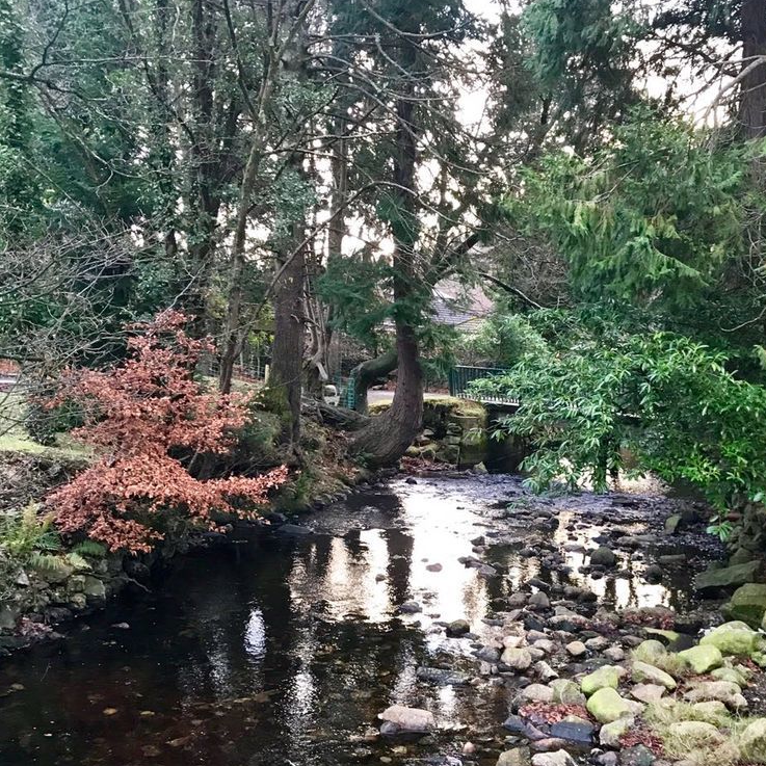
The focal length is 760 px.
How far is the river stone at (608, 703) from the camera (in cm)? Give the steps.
Edges: (586, 707), (635, 707)
Actual size ≈ 38.1 cm
Apparent size = 635 - 586 = 49 px
Distance = focal length * actual size / apparent size = 760 * 38.1 / 49 = 590.9 cm
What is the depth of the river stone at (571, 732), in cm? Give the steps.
Edges: (550, 725), (595, 736)
Actual size ≈ 34.8 cm
Apparent size = sqrt((595 - 550)^2 + (736 - 725)^2) = 46 px
Distance = focal length * actual size / apparent size = 760 * 34.8 / 46 = 575.0 cm
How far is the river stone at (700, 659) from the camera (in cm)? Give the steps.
Edges: (684, 666), (720, 651)
Actual size ≈ 34.1 cm
Apparent size = sqrt((720 - 684)^2 + (666 - 651)^2) = 39 px
Distance = focal length * actual size / apparent size = 760 * 34.1 / 39 = 664.5 cm
